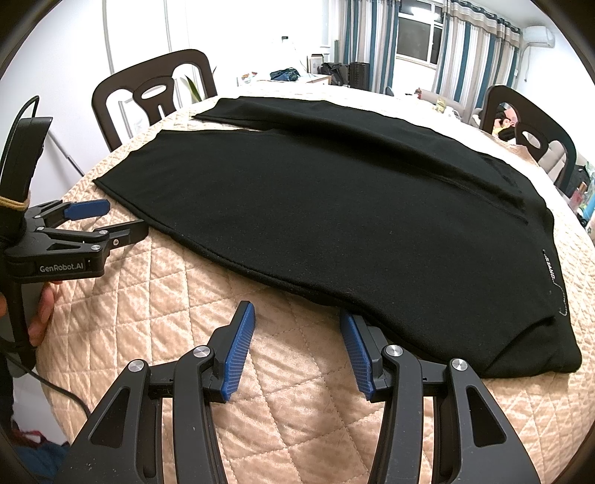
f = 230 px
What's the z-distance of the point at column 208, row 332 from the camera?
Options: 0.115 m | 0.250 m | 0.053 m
0.115 m

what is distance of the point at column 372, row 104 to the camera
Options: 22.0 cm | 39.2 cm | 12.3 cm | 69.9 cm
39.2 cm

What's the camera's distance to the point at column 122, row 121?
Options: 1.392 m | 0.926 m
0.926 m

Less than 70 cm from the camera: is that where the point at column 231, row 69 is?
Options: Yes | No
No

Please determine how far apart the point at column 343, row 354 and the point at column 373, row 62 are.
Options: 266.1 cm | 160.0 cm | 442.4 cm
442.4 cm

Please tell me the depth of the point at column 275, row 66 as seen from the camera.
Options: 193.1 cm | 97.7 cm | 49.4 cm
193.1 cm

